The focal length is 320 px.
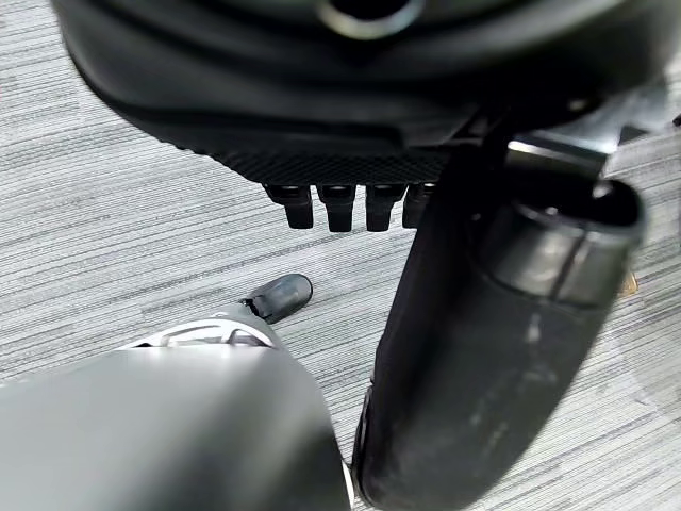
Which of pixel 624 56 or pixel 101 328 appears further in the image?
pixel 101 328

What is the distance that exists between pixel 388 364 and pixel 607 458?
902mm

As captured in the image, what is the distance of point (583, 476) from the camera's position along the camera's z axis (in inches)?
26.78

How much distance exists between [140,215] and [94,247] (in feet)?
0.300

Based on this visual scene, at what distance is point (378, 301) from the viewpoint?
2.030 ft

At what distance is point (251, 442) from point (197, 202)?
564 millimetres

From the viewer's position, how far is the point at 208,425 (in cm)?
9.5

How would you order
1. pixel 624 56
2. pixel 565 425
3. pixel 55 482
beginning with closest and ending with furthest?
pixel 624 56 < pixel 55 482 < pixel 565 425

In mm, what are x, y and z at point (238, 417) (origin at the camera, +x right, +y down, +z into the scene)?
(-38, 47, 103)

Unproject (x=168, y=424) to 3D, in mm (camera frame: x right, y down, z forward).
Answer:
(-54, 44, 92)

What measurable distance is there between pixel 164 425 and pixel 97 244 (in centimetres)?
60.1

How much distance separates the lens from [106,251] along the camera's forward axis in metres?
0.546

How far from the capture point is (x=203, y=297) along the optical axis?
1.846 ft

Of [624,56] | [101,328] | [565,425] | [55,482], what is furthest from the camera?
[565,425]

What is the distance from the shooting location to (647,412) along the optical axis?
0.714m

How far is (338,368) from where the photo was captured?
1.958 ft

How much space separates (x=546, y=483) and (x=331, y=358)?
0.520 m

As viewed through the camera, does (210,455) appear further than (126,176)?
No

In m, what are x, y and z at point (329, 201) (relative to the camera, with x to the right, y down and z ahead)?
(-0.012, -0.030, 0.141)

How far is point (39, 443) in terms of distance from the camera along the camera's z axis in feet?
0.253

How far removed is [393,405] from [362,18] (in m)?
0.067

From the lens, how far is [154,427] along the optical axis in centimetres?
9.0

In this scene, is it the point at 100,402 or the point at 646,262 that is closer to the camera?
the point at 100,402
